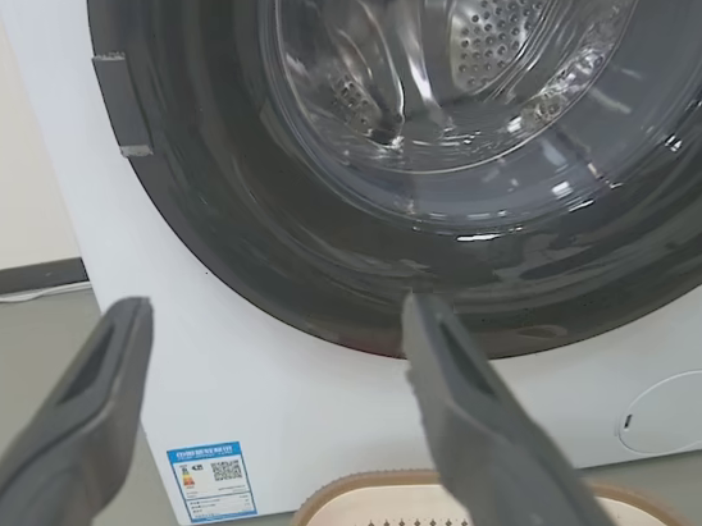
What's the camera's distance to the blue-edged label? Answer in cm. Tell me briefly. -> Estimated at 58.6 cm.
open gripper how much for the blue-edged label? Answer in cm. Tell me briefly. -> It measures about 6.7 cm.
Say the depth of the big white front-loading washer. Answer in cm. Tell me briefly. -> 42.6 cm, roughly.
